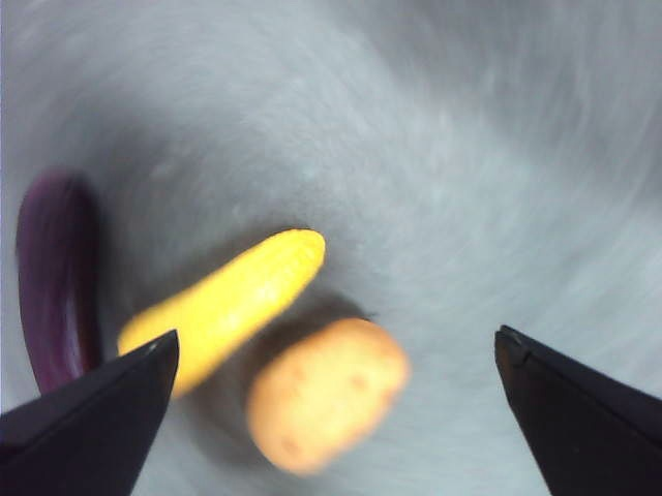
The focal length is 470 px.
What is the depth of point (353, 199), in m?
0.32
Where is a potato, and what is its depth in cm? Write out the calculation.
Pixel: (326, 393)
Edges: (255, 444), (395, 341)
Span in the image = √((395 - 255)² + (444 - 341)²) = 174 px
Actual span ≈ 9.4 cm
Distance from the camera = focal length · actual span / span in the image = 470 · 9.4 / 174 = 25.4 cm
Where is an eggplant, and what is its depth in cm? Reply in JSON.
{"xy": [57, 273], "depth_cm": 26.6}
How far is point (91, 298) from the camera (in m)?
0.28
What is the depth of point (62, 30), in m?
0.34
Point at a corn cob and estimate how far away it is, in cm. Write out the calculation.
Pixel: (233, 300)
Edges: (205, 277), (253, 334)
Span in the image = √((253 - 205)² + (334 - 277)²) = 75 px
Actual span ≈ 4.4 cm
Distance from the camera = focal length · actual span / span in the image = 470 · 4.4 / 75 = 27.6 cm
